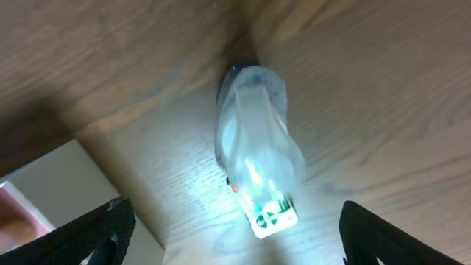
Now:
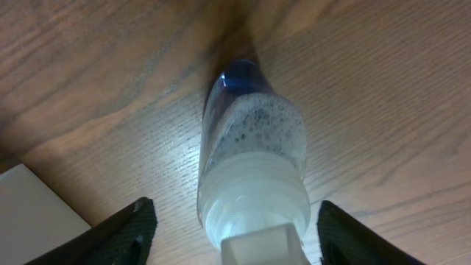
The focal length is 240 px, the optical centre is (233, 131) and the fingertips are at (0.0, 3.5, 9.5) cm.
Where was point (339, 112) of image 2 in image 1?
[323, 100]
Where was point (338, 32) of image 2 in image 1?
[317, 38]
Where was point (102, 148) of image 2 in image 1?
[137, 128]
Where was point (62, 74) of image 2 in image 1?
[114, 68]
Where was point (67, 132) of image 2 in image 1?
[112, 113]
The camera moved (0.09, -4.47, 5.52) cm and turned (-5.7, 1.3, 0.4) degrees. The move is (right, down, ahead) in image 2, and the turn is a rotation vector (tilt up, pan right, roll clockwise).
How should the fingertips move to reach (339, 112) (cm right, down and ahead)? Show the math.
In image 1: (323, 100)
Lens distortion: small
Corrected for the turn = (323, 100) rotated by (5.7, -1.3, -0.4) degrees = (318, 75)
Disparity in y = 75 - 112 = -37 px
Pixels from centre = 75 - 131 = -56 px
Depth = (focal length * move down - pixels from centre * move ahead) / disparity = (240 * (-4.47) - (-56) * 5.52) / (-37) = (-1072.8 - (-309.12)) / (-37) = -763.68 / (-37) = 20.6 cm
Right of the camera = (x - centre x) * depth / focal length = (339 - 233) * 20.6 / 240 = 9.1 cm
Down from the camera = (y - centre y) * depth / focal length = (112 - 131) * 20.6 / 240 = -1.6 cm
Offset = (right, down, depth) - fingertips = (9.1, -1.6, 20.6) - (0.0, 3.5, 9.5) = (9.1, -5.1, 11.1) cm
Would the fingertips close on that exact spot? no
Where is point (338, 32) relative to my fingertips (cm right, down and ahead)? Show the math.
In image 1: (317, 38)
Lens distortion: small
Corrected for the turn = (317, 38) rotated by (5.7, -1.3, -0.4) degrees = (314, 10)
Disparity in x = 314 - 338 = -24 px
Pixels from centre = 314 - 233 = 81 px
Depth = (focal length * move right - pixels from centre * move ahead) / disparity = (240 * 0.09 - 81 * 5.52) / (-24) = (21.6 - 447.12) / (-24) = -425.52 / (-24) = 17.7 cm
Right of the camera = (x - centre x) * depth / focal length = (338 - 233) * 17.7 / 240 = 7.7 cm
Down from the camera = (y - centre y) * depth / focal length = (32 - 131) * 17.7 / 240 = -7.3 cm
Offset = (right, down, depth) - fingertips = (7.7, -7.3, 17.7) - (0.0, 3.5, 9.5) = (7.7, -10.8, 8.2) cm
Would the fingertips close on that exact spot? no
